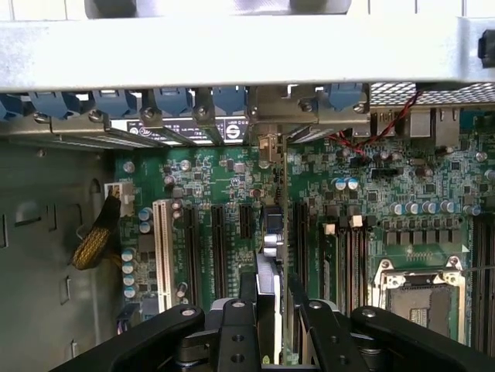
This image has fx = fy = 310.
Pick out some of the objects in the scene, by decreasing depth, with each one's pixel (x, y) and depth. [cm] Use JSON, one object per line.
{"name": "black memory slot", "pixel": [219, 246], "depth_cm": 23.0}
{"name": "cylindrical capacitor", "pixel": [471, 210], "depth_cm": 23.0}
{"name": "cylindrical capacitor", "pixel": [445, 207], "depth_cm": 22.8}
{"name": "cylindrical capacitor", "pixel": [182, 289], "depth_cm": 22.8}
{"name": "cylindrical capacitor", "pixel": [428, 207], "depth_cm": 22.7}
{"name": "cylindrical capacitor", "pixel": [412, 208], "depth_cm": 22.7}
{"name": "cylindrical capacitor", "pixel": [396, 208], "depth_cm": 22.6}
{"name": "black memory slot", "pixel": [191, 221], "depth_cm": 22.6}
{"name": "cylindrical capacitor", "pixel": [339, 184], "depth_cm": 22.5}
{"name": "cylindrical capacitor", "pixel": [128, 254], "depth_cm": 22.3}
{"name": "cylindrical capacitor", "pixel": [352, 184], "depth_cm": 22.3}
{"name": "cylindrical capacitor", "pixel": [145, 227], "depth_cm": 22.2}
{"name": "cylindrical capacitor", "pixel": [145, 214], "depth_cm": 22.2}
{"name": "white PCI slot", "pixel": [162, 218], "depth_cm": 21.7}
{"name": "blue plastic clip", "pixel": [340, 96], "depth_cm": 10.7}
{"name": "blue plastic clip", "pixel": [231, 100], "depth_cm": 10.7}
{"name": "blue plastic clip", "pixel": [174, 102], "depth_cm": 10.4}
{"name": "blue plastic clip", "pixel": [114, 103], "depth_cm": 10.4}
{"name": "blue plastic clip", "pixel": [59, 105], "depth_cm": 10.3}

